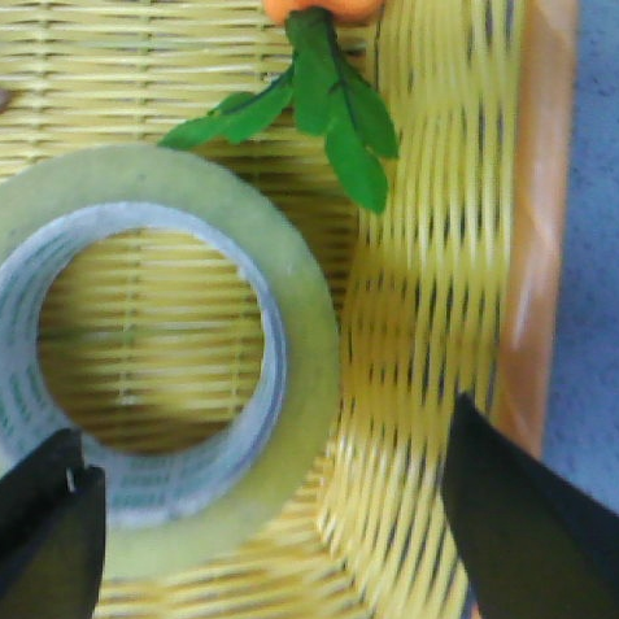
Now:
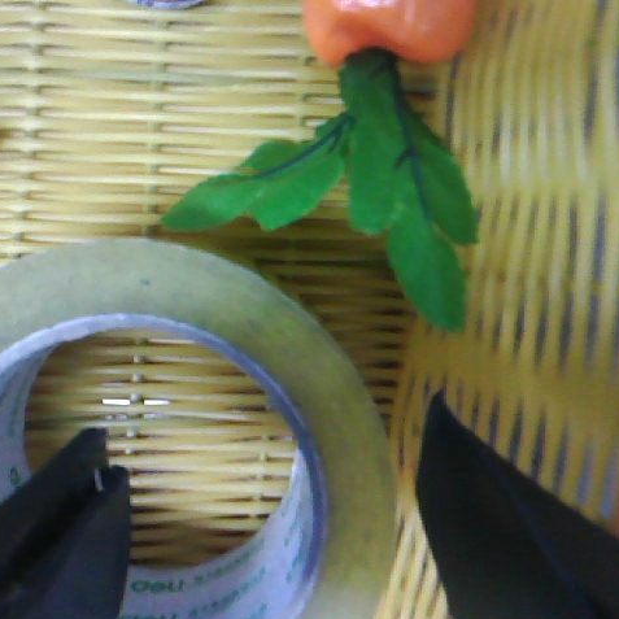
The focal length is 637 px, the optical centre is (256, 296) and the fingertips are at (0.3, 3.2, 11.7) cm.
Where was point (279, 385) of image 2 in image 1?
[247, 255]
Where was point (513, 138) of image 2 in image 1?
[421, 76]
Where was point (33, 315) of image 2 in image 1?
[54, 205]
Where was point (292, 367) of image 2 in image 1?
[256, 240]
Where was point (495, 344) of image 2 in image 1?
[415, 240]
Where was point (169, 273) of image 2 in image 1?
[160, 169]
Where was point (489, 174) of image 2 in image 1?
[406, 108]
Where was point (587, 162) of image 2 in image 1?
[469, 81]
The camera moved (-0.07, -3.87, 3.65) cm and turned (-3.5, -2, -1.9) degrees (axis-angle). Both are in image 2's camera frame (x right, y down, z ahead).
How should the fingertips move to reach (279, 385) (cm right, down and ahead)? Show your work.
In image 1: (247, 255)
Lens distortion: small
Without the rotation = (247, 255) rotated by (3.5, 2, 1.9) degrees = (271, 216)
Shift in y = 216 − 385 = -169 px
Pixels from centre = 216 − 296 = -80 px
Depth = (focal length × move down − pixels from centre × move ahead) ÷ shift = (637 × (-3.87) − (-80) × 3.65) ÷ (-169) = (-2465.19 − (-292)) ÷ (-169) = -2173.19 ÷ (-169) = 12.9 cm
Right of the camera = (x − centre x) × depth ÷ focal length = (279 − 256) × 12.9 ÷ 637 = 0.5 cm
Down from the camera = (y − centre y) × depth ÷ focal length = (385 − 296) × 12.9 ÷ 637 = 1.8 cm
Offset = (right, down, depth) − fingertips = (0.5, 1.8, 12.9) − (0.3, 3.2, 11.7) = (0.2, -1.4, 1.2) cm
Between the fingers? no
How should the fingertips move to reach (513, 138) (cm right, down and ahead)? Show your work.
In image 1: (421, 76)
Lens distortion: small
Without the rotation = (421, 76) rotated by (3.5, 2, 1.9) degrees = (457, 35)
Shift in y = 35 − 138 = -103 px
Pixels from centre = 35 − 296 = -261 px
Depth = (focal length × move down − pixels from centre × move ahead) ÷ shift = (637 × (-3.87) − (-261) × 3.65) ÷ (-103) = (-2465.19 − (-952.65)) ÷ (-103) = -1512.54 ÷ (-103) = 14.7 cm
Right of the camera = (x − centre x) × depth ÷ focal length = (513 − 256) × 14.7 ÷ 637 = 5.9 cm
Down from the camera = (y − centre y) × depth ÷ focal length = (138 − 296) × 14.7 ÷ 637 = -3.6 cm
Offset = (right, down, depth) − fingertips = (5.9, -3.6, 14.7) − (0.3, 3.2, 11.7) = (5.6, -6.8, 3.0) cm
Between the fingers? no
